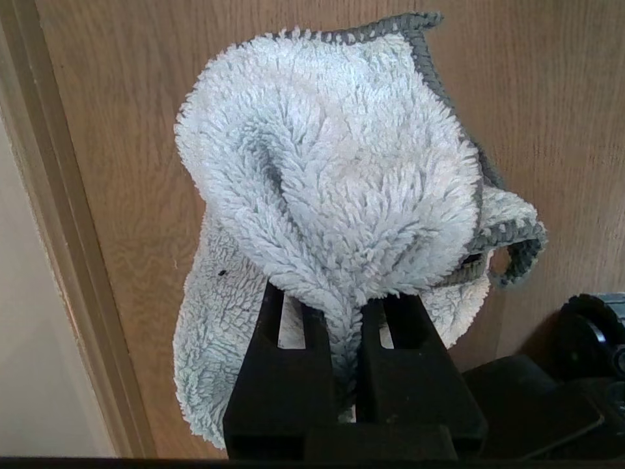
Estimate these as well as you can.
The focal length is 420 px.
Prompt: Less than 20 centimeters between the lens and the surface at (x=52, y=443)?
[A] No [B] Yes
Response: [A]

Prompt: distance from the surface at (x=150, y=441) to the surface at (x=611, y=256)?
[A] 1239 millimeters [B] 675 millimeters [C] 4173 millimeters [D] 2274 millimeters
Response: [B]

